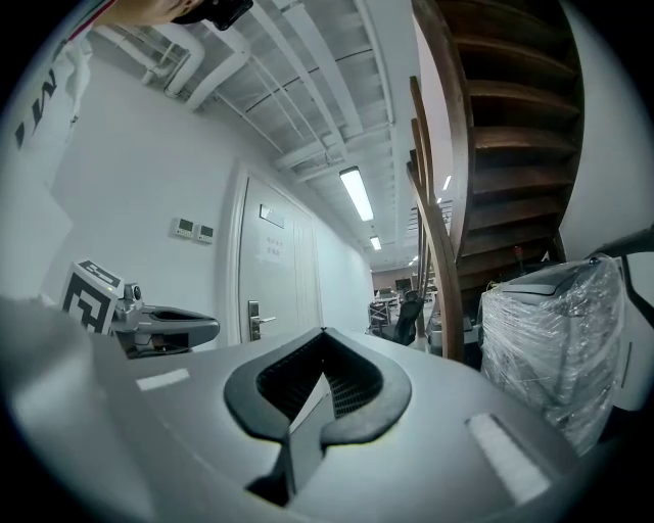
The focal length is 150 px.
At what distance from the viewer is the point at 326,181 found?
1.603 m

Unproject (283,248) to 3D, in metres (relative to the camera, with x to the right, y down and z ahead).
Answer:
(-0.320, -0.084, 1.104)

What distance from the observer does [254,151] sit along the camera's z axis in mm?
927

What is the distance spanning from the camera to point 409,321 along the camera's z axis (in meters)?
1.604

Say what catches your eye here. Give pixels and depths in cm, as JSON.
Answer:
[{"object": "handle", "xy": [260, 321], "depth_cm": 81.9}]

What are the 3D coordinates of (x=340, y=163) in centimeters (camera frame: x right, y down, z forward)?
(11.1, -76.5, 109.7)

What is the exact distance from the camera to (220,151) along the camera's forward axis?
2.224ft

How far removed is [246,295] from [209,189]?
601 millimetres

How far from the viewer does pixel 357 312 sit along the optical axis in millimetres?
2559

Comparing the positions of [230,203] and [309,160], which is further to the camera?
[309,160]

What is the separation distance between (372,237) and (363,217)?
36.67 inches

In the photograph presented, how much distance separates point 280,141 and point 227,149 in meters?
0.466

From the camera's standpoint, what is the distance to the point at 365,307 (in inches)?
121.07

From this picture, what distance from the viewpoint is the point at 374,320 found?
3.304 m

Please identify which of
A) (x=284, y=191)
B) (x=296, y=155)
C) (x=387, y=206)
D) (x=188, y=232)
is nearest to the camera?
(x=188, y=232)

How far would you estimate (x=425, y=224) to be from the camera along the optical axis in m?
1.061

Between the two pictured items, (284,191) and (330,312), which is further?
(330,312)

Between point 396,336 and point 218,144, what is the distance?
2363 millimetres
